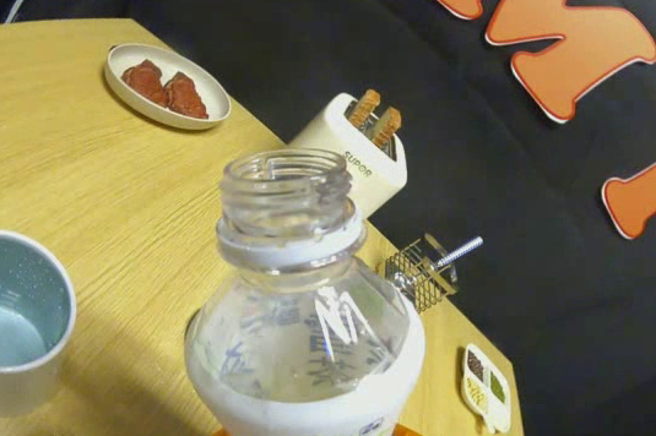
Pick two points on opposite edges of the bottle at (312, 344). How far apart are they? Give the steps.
True size ~ 5.4 cm
Opposite edges: (193, 317), (419, 370)
Apparent size = sqrt((419 - 193)**2 + (370 - 317)**2) = 232 px
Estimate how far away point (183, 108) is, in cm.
48.1
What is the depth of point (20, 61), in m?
0.348
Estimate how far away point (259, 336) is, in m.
0.081
